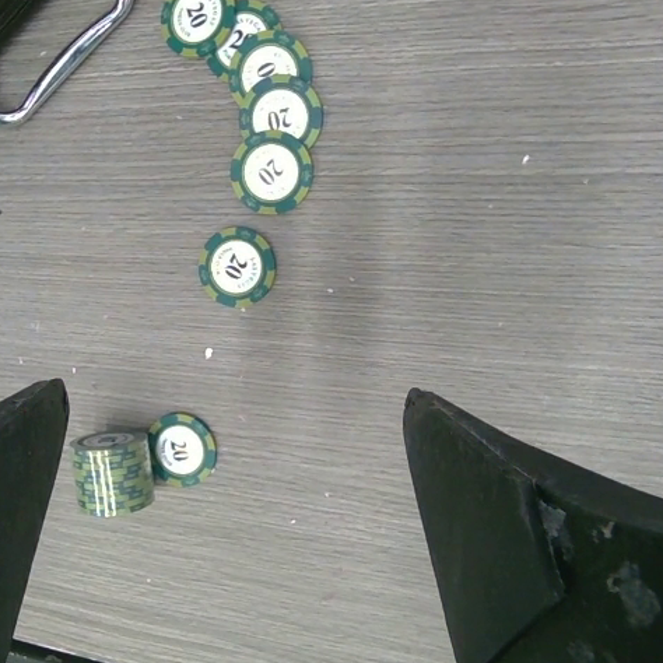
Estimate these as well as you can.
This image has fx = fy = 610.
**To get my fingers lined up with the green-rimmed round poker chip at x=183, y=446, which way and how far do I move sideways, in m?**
0.028 meters to the left

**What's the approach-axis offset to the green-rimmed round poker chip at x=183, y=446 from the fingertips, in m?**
0.076 meters

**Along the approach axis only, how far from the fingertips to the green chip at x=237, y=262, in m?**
0.138 meters

